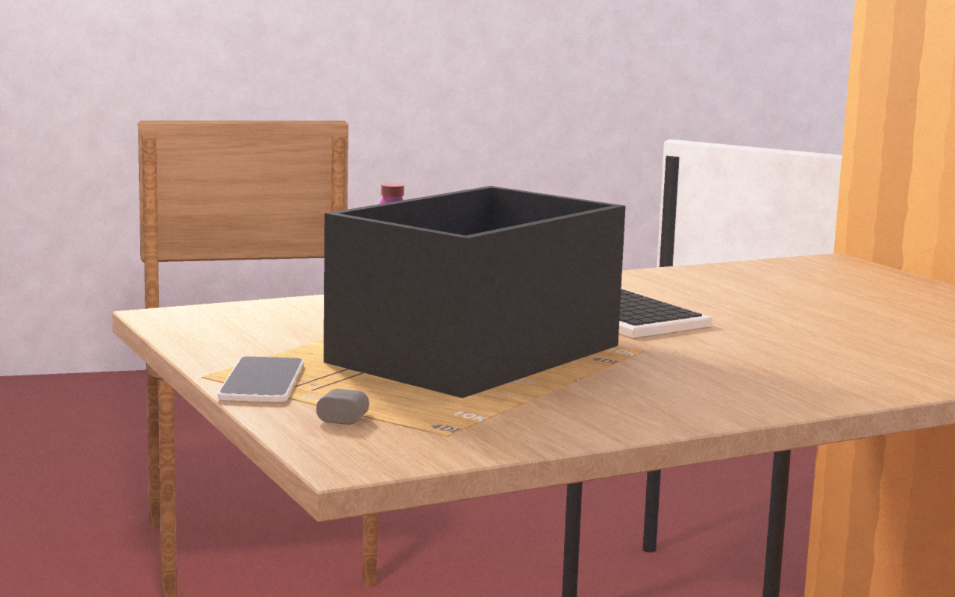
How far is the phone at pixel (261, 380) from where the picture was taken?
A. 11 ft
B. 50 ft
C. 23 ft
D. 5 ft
D

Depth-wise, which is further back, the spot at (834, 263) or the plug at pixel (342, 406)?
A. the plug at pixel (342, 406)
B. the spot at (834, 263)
B

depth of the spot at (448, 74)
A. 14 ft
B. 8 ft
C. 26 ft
A

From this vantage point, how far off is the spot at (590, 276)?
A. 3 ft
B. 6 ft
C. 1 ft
B

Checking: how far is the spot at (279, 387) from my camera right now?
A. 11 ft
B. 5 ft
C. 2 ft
B

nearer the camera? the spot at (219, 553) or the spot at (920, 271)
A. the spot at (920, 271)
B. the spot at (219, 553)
A

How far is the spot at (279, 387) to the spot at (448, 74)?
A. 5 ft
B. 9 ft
B

